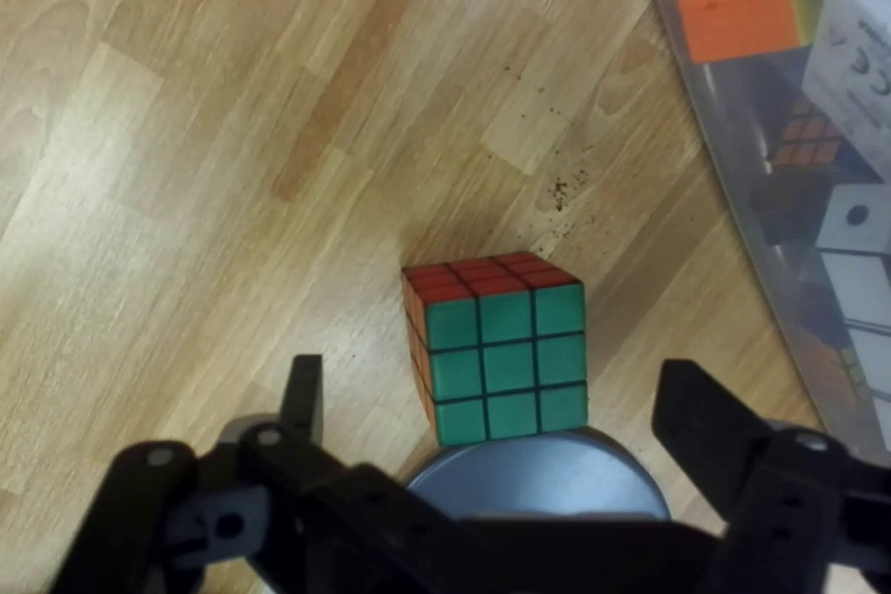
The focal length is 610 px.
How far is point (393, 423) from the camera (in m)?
0.275
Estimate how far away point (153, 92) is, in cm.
22.8
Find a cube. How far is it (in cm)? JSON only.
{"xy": [496, 320], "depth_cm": 20.6}
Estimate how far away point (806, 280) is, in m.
0.233
